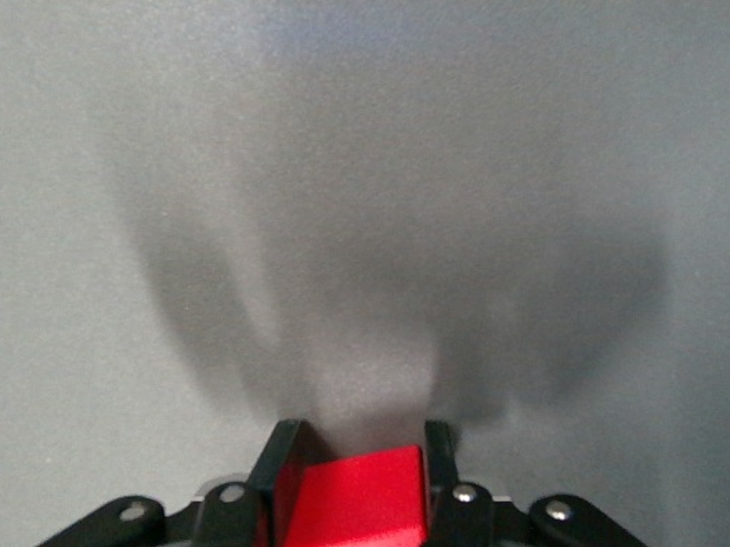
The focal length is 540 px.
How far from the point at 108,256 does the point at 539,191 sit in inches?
4.51

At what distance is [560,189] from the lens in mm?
135

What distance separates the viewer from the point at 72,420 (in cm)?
15.7

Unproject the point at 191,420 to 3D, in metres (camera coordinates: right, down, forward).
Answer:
(-0.050, 0.042, 0.155)

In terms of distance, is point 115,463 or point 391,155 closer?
point 391,155

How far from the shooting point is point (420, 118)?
0.132 metres

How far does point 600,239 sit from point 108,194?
12.9 cm

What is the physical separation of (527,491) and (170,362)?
109mm

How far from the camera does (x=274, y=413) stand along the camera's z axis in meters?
0.153

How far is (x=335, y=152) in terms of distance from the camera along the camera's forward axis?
13.5 centimetres

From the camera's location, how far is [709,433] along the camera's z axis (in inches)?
5.82

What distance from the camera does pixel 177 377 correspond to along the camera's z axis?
5.98 inches

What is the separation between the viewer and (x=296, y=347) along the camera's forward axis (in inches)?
5.83

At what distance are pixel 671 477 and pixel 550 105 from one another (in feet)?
0.368

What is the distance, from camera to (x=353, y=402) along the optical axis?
15.1 cm

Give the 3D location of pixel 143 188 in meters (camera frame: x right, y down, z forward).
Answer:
(-0.057, -0.022, 0.140)

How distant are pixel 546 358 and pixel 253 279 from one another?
0.083 metres

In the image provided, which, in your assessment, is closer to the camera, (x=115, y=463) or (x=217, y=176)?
(x=217, y=176)

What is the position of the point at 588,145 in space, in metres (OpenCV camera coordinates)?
(0.056, -0.032, 0.132)

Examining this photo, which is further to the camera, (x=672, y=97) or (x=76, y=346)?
(x=76, y=346)
